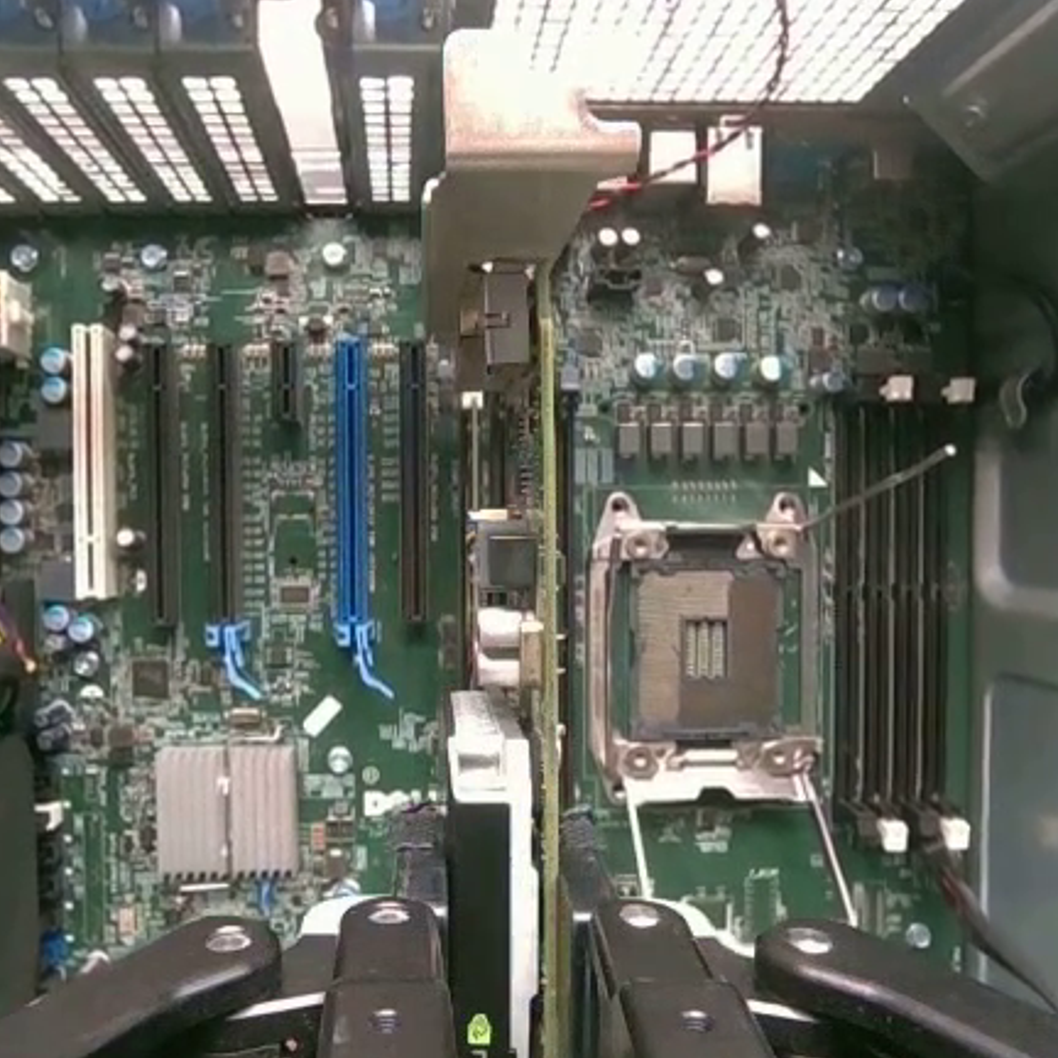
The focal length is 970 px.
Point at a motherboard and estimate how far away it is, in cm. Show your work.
Pixel: (263, 508)
Edges: (9, 567), (967, 549)
Size in pixels = √((967 - 9)² + (567 - 549)²) = 958 px
Real size ≈ 31.7 cm
Distance = focal length · real size / size in pixels = 970 · 31.7 / 958 = 32.1 cm
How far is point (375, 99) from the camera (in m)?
0.231
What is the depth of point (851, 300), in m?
0.319
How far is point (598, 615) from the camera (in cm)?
31.8
